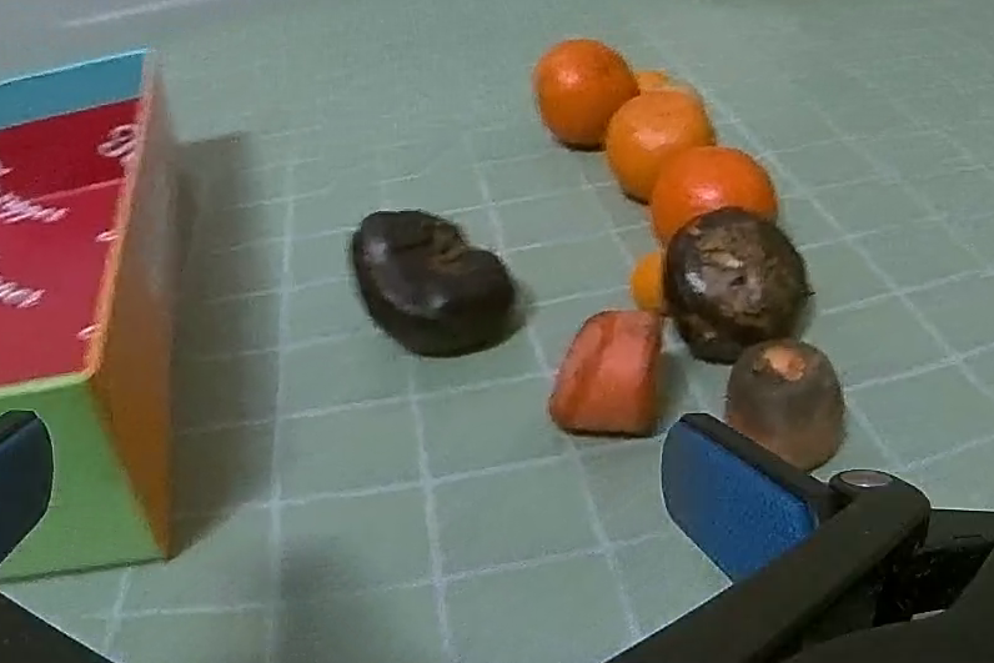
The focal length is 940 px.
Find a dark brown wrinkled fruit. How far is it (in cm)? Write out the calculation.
Location: (440, 294)
Opposite edges: (354, 231), (502, 339)
Apparent span = sqrt((502 - 354)**2 + (339 - 231)**2) = 183 px
True span ~ 5.5 cm
Distance from the camera = focal length * true span / apparent span = 940 * 5.5 / 183 = 28.3 cm
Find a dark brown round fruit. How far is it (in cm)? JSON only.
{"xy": [787, 401], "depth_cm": 19.8}
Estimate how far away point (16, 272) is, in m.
0.361
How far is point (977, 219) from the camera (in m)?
0.280
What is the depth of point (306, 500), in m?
0.231
